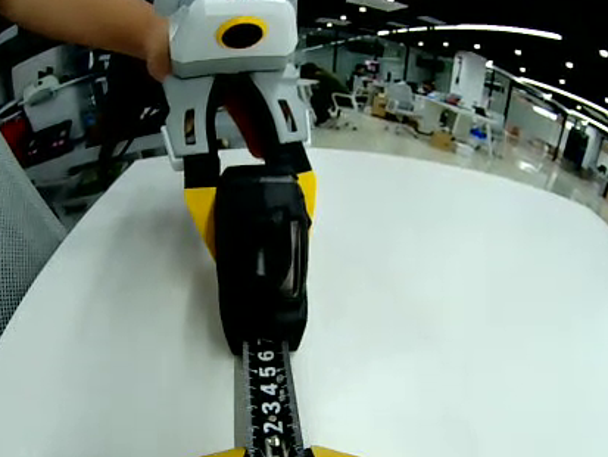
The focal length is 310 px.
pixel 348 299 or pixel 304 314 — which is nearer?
pixel 304 314

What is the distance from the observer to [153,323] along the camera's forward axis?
18.0 cm

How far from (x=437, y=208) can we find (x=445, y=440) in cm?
31.1

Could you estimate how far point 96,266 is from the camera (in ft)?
0.751

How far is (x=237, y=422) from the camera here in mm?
127

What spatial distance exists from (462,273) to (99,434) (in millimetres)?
298

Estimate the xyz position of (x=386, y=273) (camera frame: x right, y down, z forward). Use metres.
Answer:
(0.068, 0.035, 0.248)

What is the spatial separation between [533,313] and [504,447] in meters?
0.145

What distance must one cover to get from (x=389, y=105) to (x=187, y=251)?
5064 millimetres

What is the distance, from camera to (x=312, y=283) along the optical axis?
22.9cm

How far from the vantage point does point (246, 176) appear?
0.173 meters

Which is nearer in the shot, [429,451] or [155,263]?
[429,451]

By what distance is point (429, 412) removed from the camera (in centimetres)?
13.7

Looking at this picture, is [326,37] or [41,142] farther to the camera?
[326,37]

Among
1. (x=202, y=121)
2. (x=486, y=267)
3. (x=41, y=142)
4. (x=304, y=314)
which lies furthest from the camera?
(x=41, y=142)

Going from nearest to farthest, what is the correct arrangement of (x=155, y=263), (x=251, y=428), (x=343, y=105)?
(x=251, y=428) → (x=155, y=263) → (x=343, y=105)

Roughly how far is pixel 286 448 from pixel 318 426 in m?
0.038

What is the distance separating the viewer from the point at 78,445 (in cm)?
9.6

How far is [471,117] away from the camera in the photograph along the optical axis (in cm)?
384.3

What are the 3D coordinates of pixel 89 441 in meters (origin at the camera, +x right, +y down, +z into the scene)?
(-0.107, 0.100, 0.100)

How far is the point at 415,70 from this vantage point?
5.350m

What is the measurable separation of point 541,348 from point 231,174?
257mm

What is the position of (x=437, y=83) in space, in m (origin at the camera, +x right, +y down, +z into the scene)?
(2.609, -2.954, 5.277)
